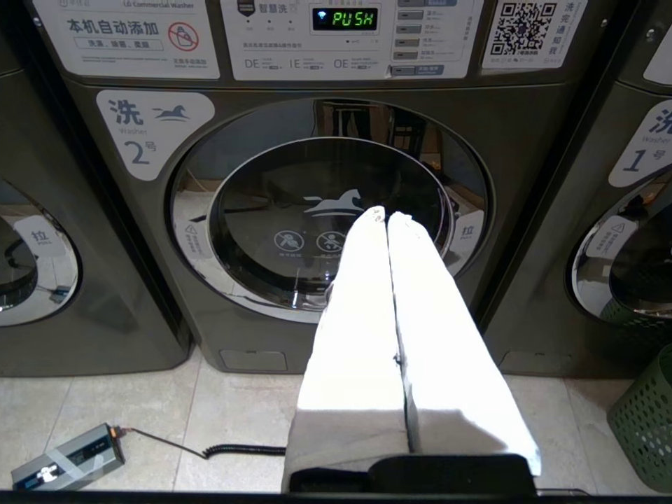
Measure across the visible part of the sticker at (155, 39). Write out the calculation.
Physical size ≈ 18.2 cm
Opposite edges: (50, 39), (212, 39)
Size in pixels = 212 − 50 = 162 px
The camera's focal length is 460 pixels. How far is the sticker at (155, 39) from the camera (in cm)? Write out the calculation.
Depth = focal length × physical size / size in pixels = 460 × 18.2 / 162 = 51.7 cm
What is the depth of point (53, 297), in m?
0.91
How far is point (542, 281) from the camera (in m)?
0.91
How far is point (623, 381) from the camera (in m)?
1.25
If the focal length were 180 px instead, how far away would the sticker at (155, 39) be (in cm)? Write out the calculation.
Depth = focal length × physical size / size in pixels = 180 × 18.2 / 162 = 20.2 cm
